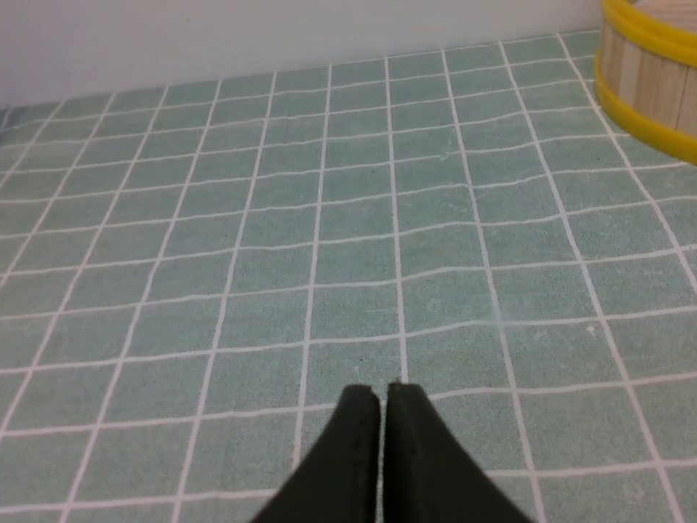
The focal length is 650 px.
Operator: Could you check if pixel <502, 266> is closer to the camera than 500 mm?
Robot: Yes
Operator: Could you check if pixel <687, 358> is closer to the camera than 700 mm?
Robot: Yes
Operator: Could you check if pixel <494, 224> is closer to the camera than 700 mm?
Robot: Yes
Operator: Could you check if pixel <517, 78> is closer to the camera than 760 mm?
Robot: Yes
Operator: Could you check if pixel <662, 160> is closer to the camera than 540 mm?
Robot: Yes
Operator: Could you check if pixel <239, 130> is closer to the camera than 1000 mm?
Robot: Yes
